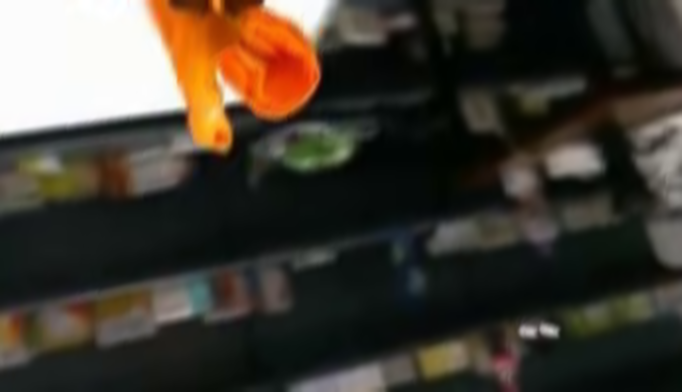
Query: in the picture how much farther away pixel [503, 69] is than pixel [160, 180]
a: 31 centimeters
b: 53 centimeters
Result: b
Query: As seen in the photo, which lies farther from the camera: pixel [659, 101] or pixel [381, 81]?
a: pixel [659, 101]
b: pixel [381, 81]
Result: b
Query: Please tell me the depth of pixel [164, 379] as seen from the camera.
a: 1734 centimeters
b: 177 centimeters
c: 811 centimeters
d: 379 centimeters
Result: b
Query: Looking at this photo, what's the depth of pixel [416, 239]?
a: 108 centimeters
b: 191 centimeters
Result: b
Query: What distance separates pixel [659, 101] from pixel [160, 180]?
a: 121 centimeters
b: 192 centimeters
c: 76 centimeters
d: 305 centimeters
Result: a
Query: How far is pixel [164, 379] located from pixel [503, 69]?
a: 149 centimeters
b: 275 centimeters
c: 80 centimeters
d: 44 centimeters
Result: a
